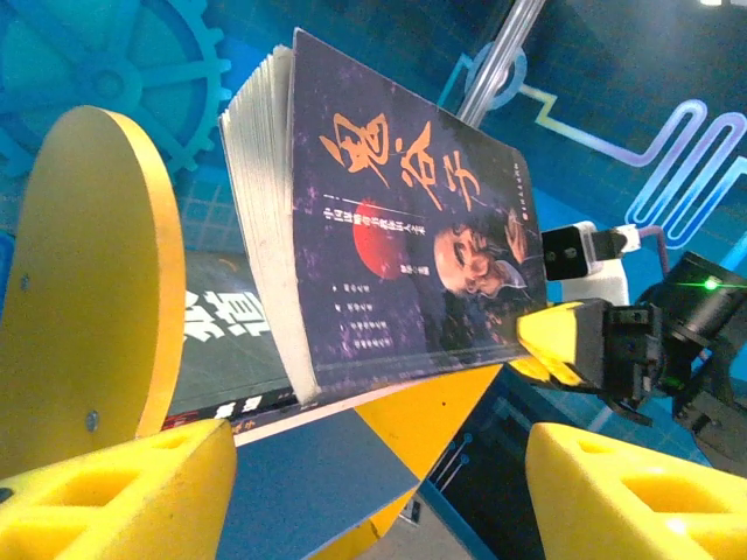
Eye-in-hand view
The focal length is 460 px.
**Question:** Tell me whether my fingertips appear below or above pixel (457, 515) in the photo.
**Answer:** above

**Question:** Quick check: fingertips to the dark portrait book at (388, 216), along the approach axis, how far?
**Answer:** around 0.136 meters

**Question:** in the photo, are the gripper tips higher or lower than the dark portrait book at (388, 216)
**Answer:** lower

